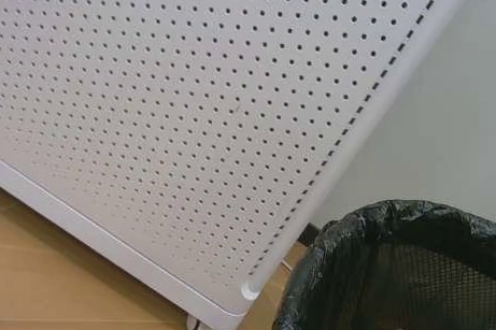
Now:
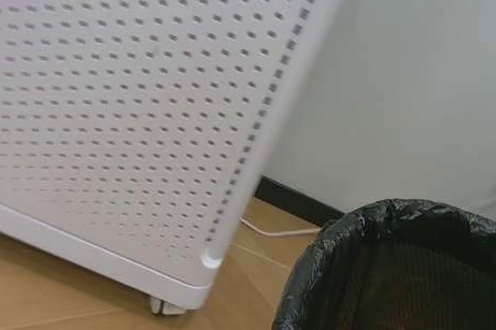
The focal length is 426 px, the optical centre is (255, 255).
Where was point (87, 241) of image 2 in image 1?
[144, 256]
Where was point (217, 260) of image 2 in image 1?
[255, 293]
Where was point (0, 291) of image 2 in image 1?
[62, 287]
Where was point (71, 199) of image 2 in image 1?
[138, 217]
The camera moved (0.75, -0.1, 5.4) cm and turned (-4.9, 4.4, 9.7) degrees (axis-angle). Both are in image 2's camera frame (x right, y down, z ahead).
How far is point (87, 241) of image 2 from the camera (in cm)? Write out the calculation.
Match in image 1: (144, 256)
Lens distortion: small
Corrected for the turn = (144, 256) rotated by (4.9, -4.4, -9.7) degrees = (107, 241)
Disparity in x = 107 - 87 = 20 px
Pixels from centre = 107 - 255 = -148 px
Depth = (focal length * move right - pixels from centre * move ahead) / disparity = (426 * 0.75 - (-148) * 5.4) / 20 = (319.5 - (-799.2)) / 20 = 1118.7 / 20 = 55.9 cm
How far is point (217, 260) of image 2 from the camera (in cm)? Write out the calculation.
Match in image 1: (255, 293)
Lens distortion: small
Corrected for the turn = (255, 293) rotated by (4.9, -4.4, -9.7) degrees = (226, 259)
Disparity in x = 226 - 217 = 9 px, too small to triangulate
Depth by eye: about 54.7 cm
